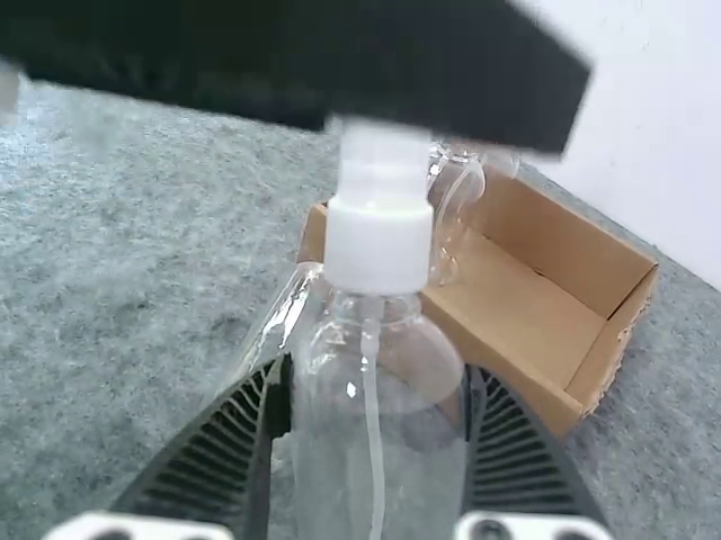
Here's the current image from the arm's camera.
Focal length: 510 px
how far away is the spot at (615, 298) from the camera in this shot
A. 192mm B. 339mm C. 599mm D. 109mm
B. 339mm
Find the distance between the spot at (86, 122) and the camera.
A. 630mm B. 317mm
B. 317mm
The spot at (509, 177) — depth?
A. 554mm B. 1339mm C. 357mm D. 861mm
C. 357mm
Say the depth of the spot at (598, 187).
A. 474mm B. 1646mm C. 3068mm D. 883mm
A. 474mm
